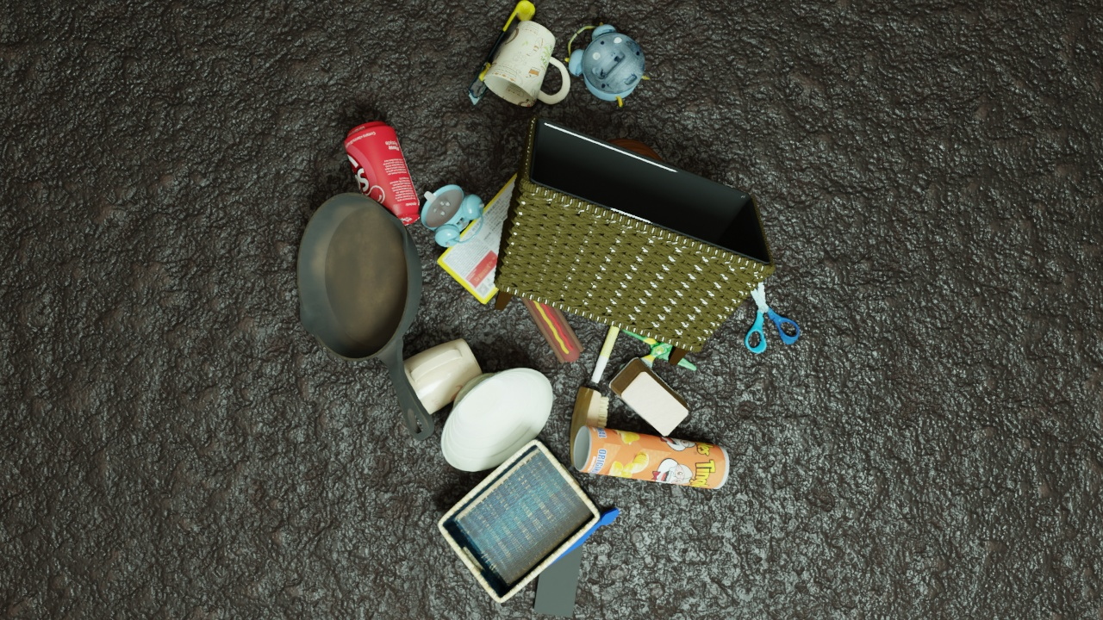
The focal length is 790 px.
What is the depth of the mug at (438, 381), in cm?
110.4
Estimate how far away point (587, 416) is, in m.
1.116
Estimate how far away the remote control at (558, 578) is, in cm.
114.7
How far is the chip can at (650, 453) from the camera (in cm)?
110.1
